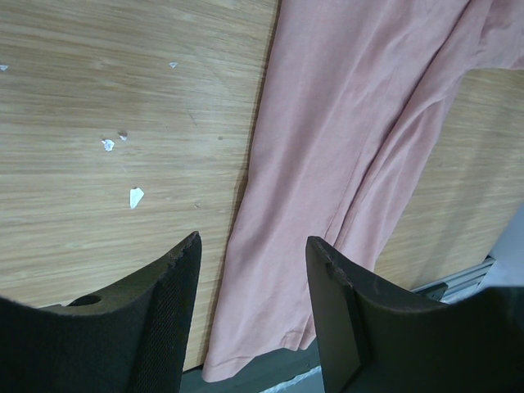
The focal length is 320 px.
Input: right shift needed to reach the pink cloth at x=364, y=73? Yes or no?
Output: Yes.
Input: How far ahead of the fingertips, along the approach axis, is the pink cloth at x=364, y=73?
Output: 16.1 centimeters.
